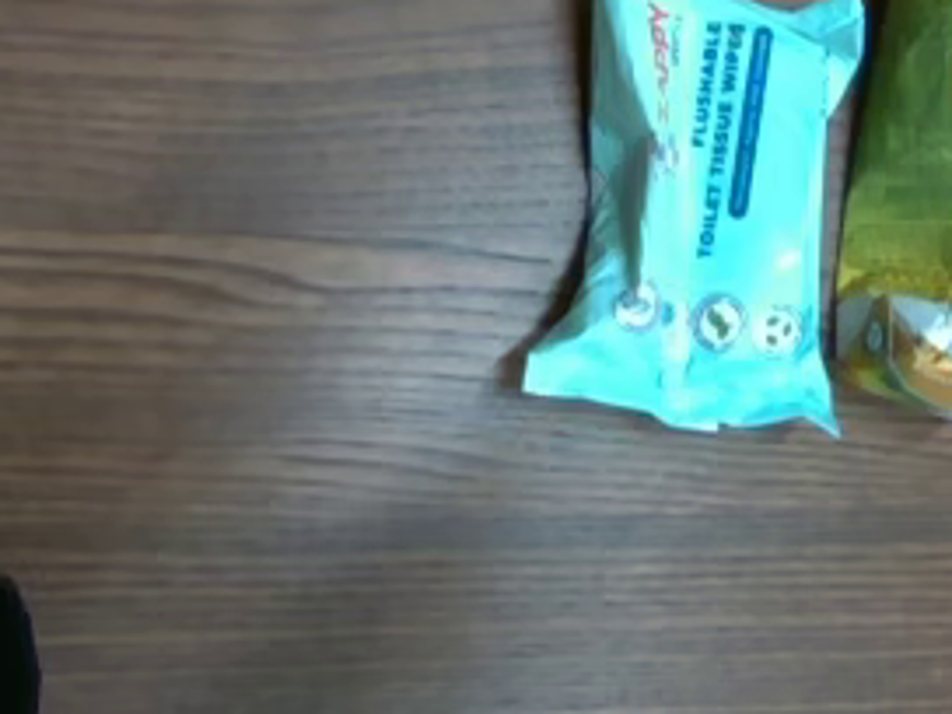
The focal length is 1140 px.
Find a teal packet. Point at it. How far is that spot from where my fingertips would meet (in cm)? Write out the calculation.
Where the fingertips would meet: at (597, 641), depth ≈ 9.5 cm
Teal packet: at (687, 337), depth ≈ 28.3 cm
Ahead = object depth - fingertip depth = 28.3 - 9.5 = 18.8 cm
Right of the fingertips ≈ 2.0 cm
Down from the fingertips ≈ -0.9 cm
Total distance = √(ahead² + right² + down²) = √(18.8² + 2.0² + (-0.9)²) = 18.9 cm
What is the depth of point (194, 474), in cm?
28.1
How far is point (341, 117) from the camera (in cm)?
30.0
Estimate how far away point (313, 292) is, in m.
0.293
